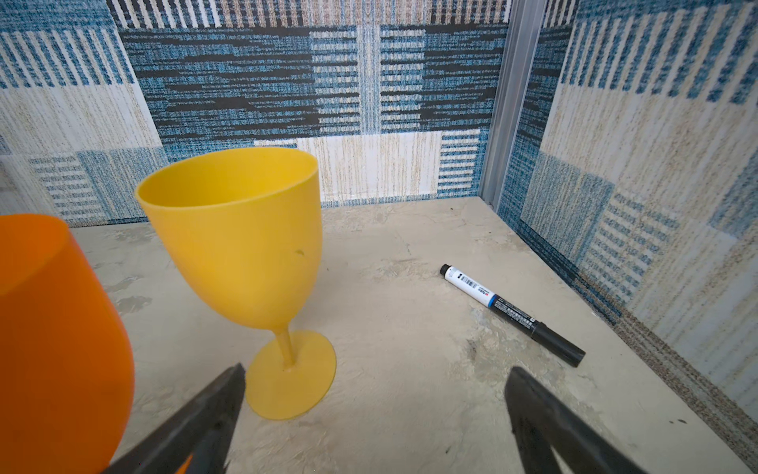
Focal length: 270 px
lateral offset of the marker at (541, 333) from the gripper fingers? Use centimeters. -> Probably 15.2 centimeters to the right.
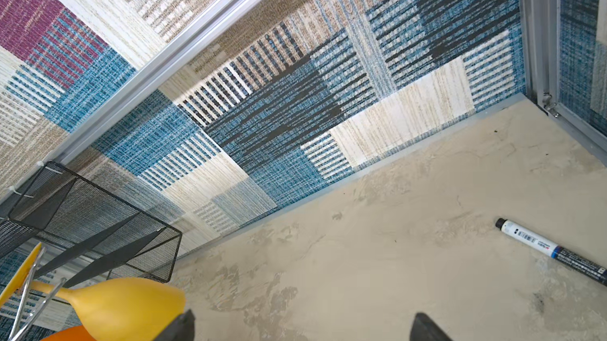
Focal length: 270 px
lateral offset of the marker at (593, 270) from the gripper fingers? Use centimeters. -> Probably 31.0 centimeters to the right.
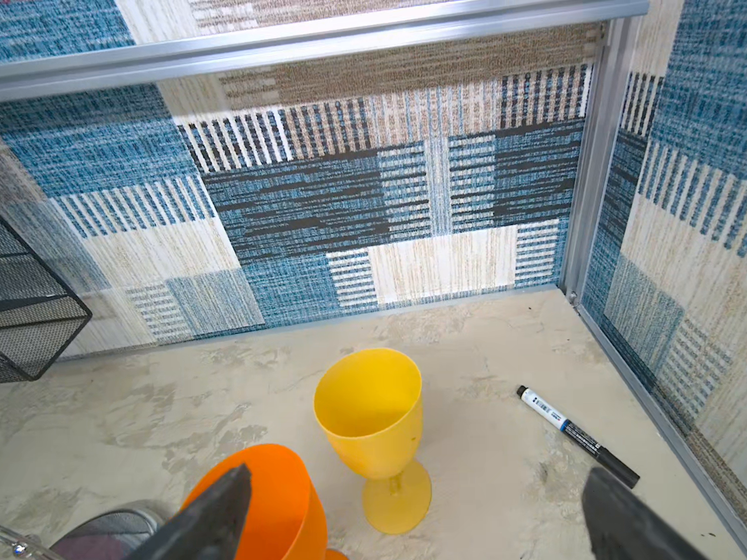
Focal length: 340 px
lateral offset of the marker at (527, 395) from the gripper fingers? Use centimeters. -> Probably 14.2 centimeters to the right.
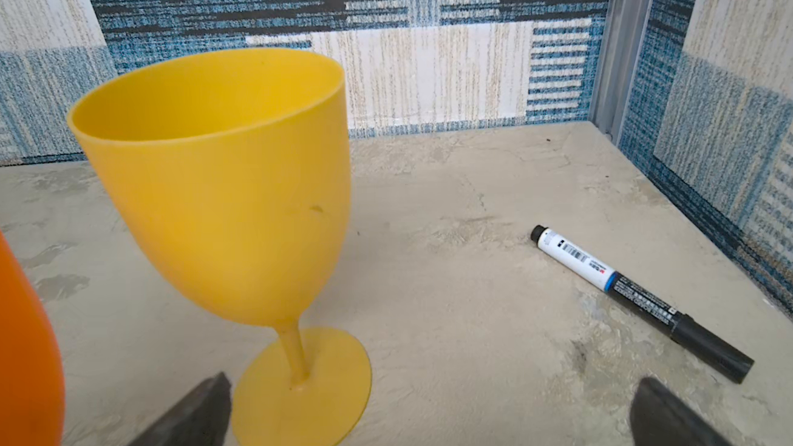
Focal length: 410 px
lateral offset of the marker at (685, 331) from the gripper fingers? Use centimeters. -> Probably 15.2 centimeters to the right.
